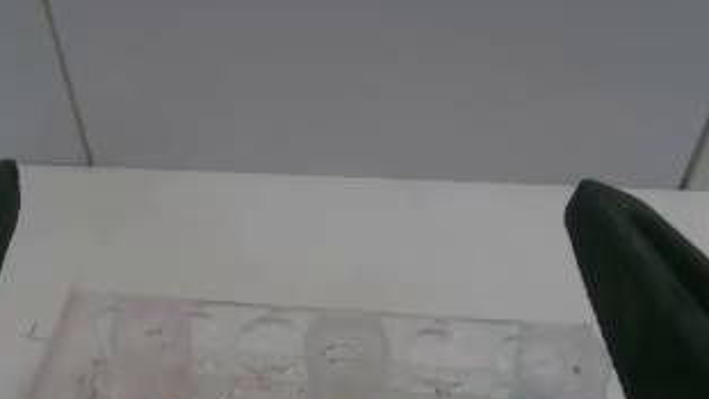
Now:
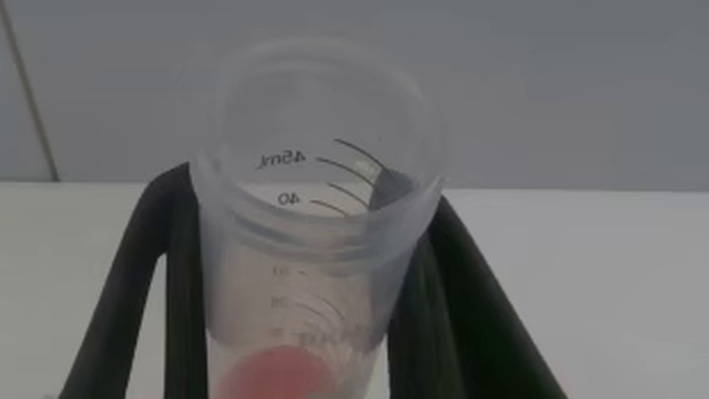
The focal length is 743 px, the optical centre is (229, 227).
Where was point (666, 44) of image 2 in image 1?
[533, 71]
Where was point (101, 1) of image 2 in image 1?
[122, 32]
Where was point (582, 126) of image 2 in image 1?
[480, 131]
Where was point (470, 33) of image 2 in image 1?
[388, 60]
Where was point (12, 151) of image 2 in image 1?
[55, 142]
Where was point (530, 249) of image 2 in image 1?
[439, 224]
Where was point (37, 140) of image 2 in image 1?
[74, 133]
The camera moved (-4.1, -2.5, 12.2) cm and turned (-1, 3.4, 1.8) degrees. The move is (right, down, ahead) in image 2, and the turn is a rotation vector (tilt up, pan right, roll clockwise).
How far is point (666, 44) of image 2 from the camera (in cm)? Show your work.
Match in image 1: (533, 71)
Lens distortion: small
With the camera's turn undone = (533, 71) rotated by (1, -3.4, -1.8) degrees = (479, 52)
Shift in x = 479 - 666 = -187 px
Pixels from centre = 479 - 229 = 250 px
Depth = (focal length * move right - pixels from centre * move ahead) / shift = (743 * (-4.1) - 250 * 12.2) / (-187) = (-3046.3 - 3050) / (-187) = -6096.3 / (-187) = 32.6 cm
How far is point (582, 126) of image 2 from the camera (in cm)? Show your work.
Match in image 1: (480, 131)
Lens distortion: small
With the camera's turn undone = (480, 131) rotated by (1, -3.4, -1.8) degrees = (429, 113)
Shift in x = 429 - 582 = -153 px
Pixels from centre = 429 - 229 = 200 px
Depth = (focal length * move right - pixels from centre * move ahead) / shift = (743 * (-4.1) - 200 * 12.2) / (-153) = (-3046.3 - 2440) / (-153) = -5486.3 / (-153) = 35.9 cm
